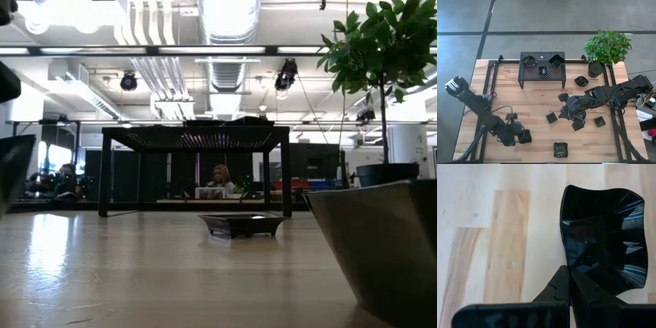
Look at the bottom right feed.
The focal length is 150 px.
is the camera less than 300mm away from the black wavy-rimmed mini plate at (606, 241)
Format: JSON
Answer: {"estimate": true}
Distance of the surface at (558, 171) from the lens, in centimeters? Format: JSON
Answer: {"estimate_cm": 18.1}
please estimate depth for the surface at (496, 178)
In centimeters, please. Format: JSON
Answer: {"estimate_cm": 18.7}
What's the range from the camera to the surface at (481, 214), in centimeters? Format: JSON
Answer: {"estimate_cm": 18.0}
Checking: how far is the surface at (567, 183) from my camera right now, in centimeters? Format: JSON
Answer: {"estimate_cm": 17.8}
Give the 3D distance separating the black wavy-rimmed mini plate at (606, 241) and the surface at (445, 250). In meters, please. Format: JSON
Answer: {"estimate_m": 0.176}
